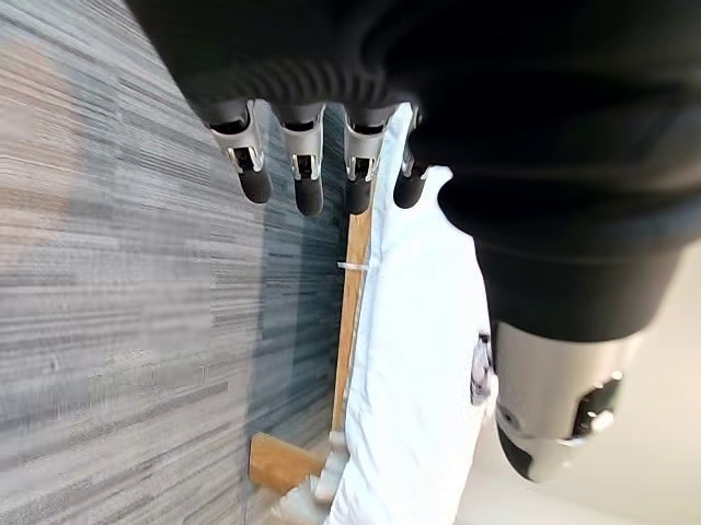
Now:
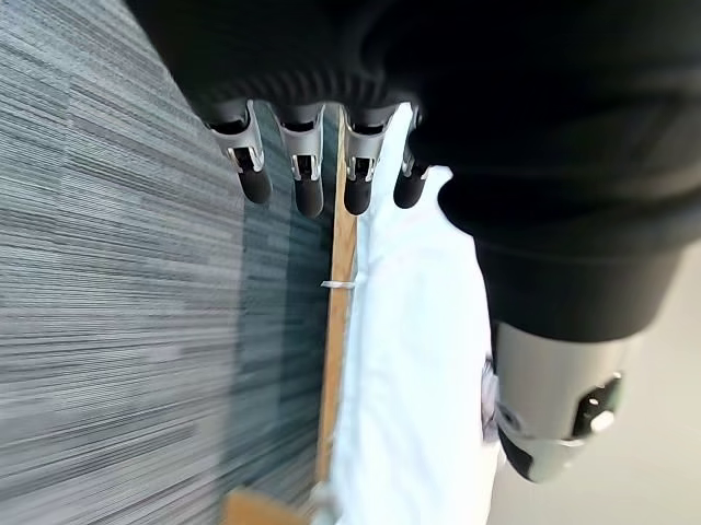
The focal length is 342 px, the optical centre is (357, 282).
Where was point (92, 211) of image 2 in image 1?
[141, 198]
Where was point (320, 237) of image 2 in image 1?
[332, 214]
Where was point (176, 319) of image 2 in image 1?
[210, 292]
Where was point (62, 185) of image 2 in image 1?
[116, 175]
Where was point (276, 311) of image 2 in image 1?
[292, 284]
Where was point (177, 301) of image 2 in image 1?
[211, 276]
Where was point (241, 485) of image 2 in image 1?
[261, 431]
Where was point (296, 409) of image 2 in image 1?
[307, 369]
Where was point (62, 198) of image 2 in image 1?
[117, 187]
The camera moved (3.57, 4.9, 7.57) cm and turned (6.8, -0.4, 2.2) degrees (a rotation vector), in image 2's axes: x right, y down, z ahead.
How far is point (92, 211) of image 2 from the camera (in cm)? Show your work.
Match in image 1: (141, 198)
Lens distortion: small
Without the rotation = (141, 198) rotated by (-6.8, 0.4, -2.2) degrees = (146, 248)
Parallax in x = 146 - 92 = 54 px
Pixels from centre = 146 - 357 = -211 px
Depth = (focal length × move right - pixels from centre × move ahead) / parallax = (342 × 3.57 - (-211) × 7.57) / 54 = (1220.94 - (-1597.27)) / 54 = 2818.21 / 54 = 52.2 cm
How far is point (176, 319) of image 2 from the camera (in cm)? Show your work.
Match in image 1: (210, 292)
Lens distortion: small
Without the rotation = (210, 292) rotated by (-6.8, 0.4, -2.2) degrees = (212, 339)
Parallax in x = 212 - 176 = 36 px
Pixels from centre = 212 - 357 = -145 px
Depth = (focal length × move right - pixels from centre × move ahead) / parallax = (342 × 3.57 - (-145) × 7.57) / 36 = (1220.94 - (-1097.65)) / 36 = 2318.59 / 36 = 64.4 cm
